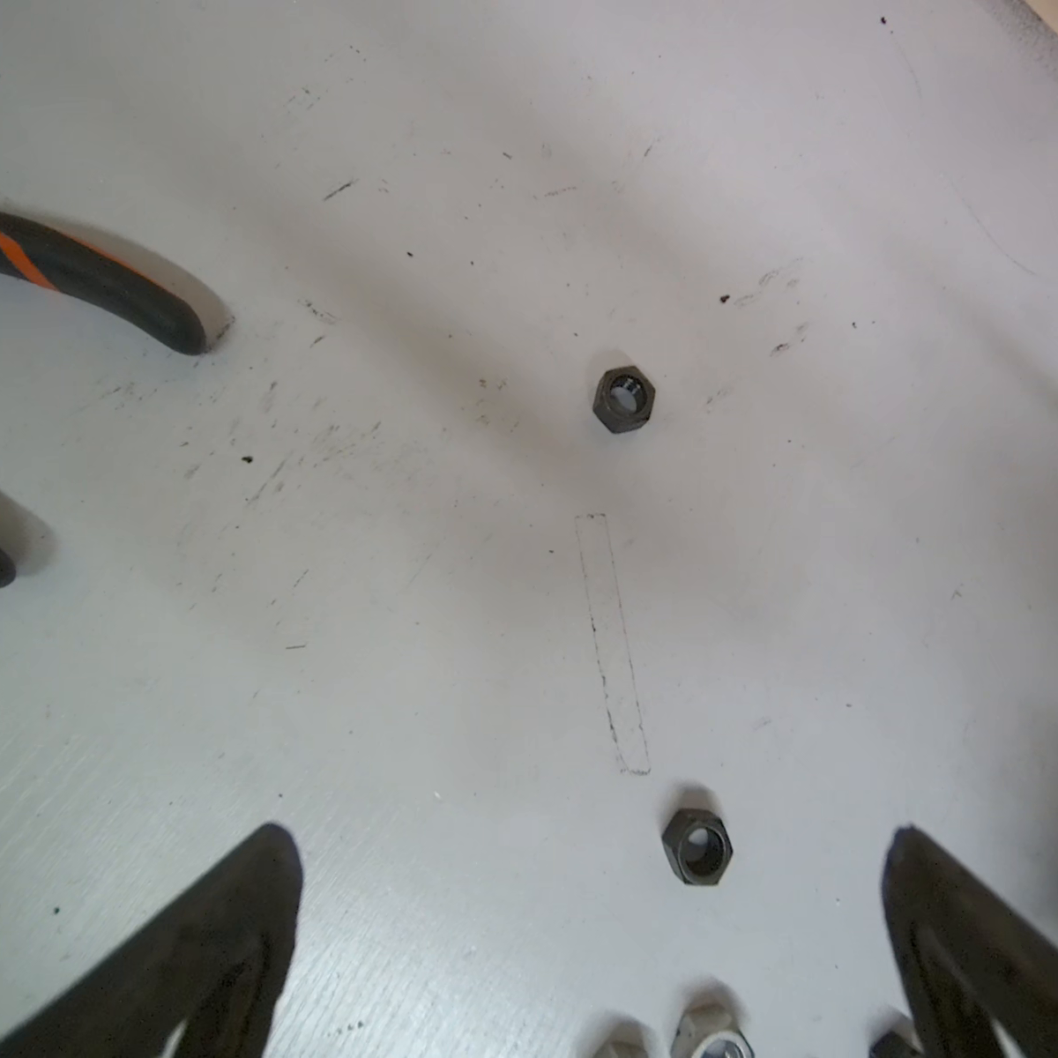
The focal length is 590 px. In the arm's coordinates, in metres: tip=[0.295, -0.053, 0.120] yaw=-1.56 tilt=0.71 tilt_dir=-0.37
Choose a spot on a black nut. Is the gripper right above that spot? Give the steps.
Black nut: pixel (697, 847)
Going straight down, the gripper lands at: (487, 754)
Gap right in the image ≈ 0.075 m
Gap up in the image ≈ -0.032 m
Image right, in the arm's axes = (cos(yaw), sin(yaw)) = (cos(-1.56), sin(-1.56)) = (0.011, -1.000)
Image up, in the arm's axes = (-sin(yaw), cos(yaw)) = (1.000, 0.011)
Move = gap right · image right + gap up · image up = 0.075 · (0.011, -1.000) + (-0.032) · (1.000, 0.011) = (-0.031, -0.075) m
Goal = tip + move = (0.295, -0.053) + (-0.031, -0.075) = (0.264, -0.128) m
Distance to move = √((-0.031)² + (-0.075)²) = 0.081 m
Lined up (within 0.02 m)? 0.081 ≥ 0.02, so no
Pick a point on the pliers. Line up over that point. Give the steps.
Pliers: pixel (23, 248)
Going straight down, the gripper lands at: (487, 754)
Gap right in the image ≈ -0.137 m
Gap up in the image ≈ 0.137 m
Image right, in the arm's axes = (cos(yaw), sin(yaw)) = (cos(-1.56), sin(-1.56)) = (0.011, -1.000)
Image up, in the arm's axes = (-sin(yaw), cos(yaw)) = (1.000, 0.011)
Move = gap right · image right + gap up · image up = -0.137 · (0.011, -1.000) + 0.137 · (1.000, 0.011) = (0.135, 0.139) m
Goal = tip + move = (0.295, -0.053) + (0.135, 0.139) = (0.430, 0.086) m
Distance to move = √(0.135² + 0.139²) = 0.194 m
Lined up before the move (within 0.02 m)? 0.194 ≥ 0.02, so no
